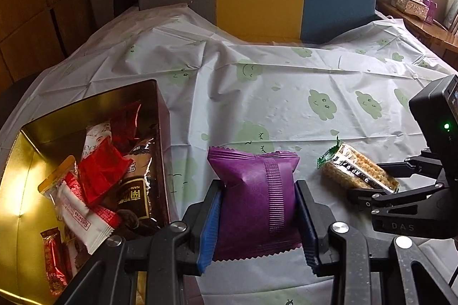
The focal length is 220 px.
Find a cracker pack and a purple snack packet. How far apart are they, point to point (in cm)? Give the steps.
Cracker pack: pixel (355, 174), depth: about 22.1 cm
Purple snack packet: pixel (254, 199), depth: about 10.0 cm
Difference in the image plane: about 11.0 cm
Depth difference = 22.1 - 10.0 = 12.1 cm
Straight-line distance = sqrt(difference in the image plane^2 + depth difference^2) = sqrt(11.0^2 + 12.1^2) = 16.4 cm
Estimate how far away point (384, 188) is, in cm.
20.7
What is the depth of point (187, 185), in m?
0.220
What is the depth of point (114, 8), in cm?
84.2
